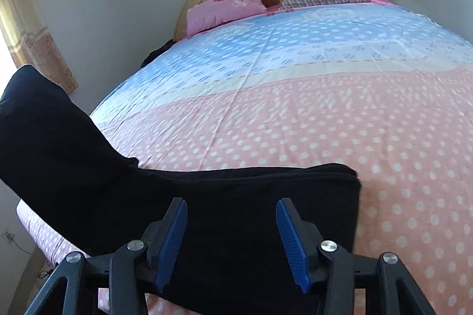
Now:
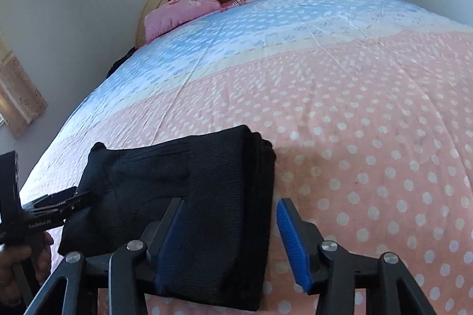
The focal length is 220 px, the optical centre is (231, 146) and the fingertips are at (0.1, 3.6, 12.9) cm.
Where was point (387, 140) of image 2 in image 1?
[454, 185]
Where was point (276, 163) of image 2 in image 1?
[360, 196]
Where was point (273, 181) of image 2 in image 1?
[357, 215]
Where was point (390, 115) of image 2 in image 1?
[456, 160]
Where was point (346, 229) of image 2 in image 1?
[418, 266]
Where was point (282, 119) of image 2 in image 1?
[362, 149]
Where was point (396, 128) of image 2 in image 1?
[460, 174]
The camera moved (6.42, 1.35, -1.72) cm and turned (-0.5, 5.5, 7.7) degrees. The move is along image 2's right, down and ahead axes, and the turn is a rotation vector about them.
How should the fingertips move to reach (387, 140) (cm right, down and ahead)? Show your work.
Match in image 1: (454, 185)
Lens distortion: too large to triangulate
Depth ≈ 16.4 cm
Right of the camera ≈ 14.4 cm
Down from the camera ≈ -0.5 cm
From the fingertips = (right, down, depth) - fingertips = (14.4, -0.5, 16.4) - (0.1, 3.6, 12.9) = (14.3, -4.1, 3.5) cm
Between the fingers? no
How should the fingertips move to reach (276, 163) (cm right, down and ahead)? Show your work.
Match in image 1: (360, 196)
Lens distortion: too large to triangulate
Depth ≈ 19.9 cm
Right of the camera = (x - centre x) · depth / focal length = (276 - 231) · 19.9 / 220 = 4.1 cm
Down from the camera = (y - centre y) · depth / focal length = (163 - 146) · 19.9 / 220 = 1.5 cm
From the fingertips = (right, down, depth) - fingertips = (4.1, 1.5, 19.9) - (0.1, 3.6, 12.9) = (4.0, -2.1, 7.0) cm
Between the fingers? no
